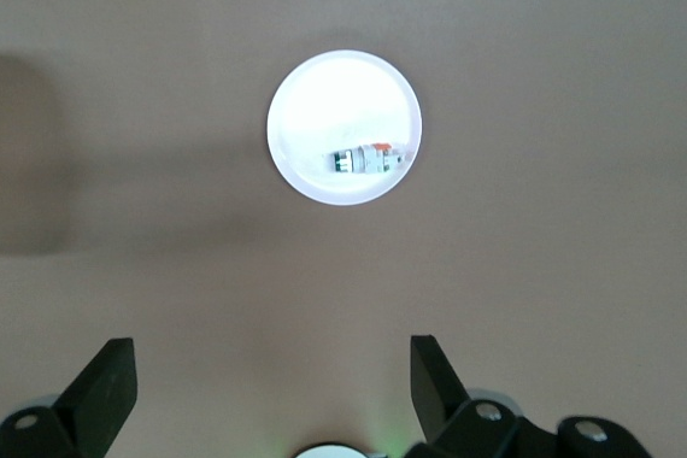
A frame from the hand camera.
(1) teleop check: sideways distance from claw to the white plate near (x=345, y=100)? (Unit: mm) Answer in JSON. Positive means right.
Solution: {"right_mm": 64}
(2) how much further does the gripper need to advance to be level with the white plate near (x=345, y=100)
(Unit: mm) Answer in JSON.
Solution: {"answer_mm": 412}
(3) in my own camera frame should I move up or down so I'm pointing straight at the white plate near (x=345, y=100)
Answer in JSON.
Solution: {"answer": "up"}
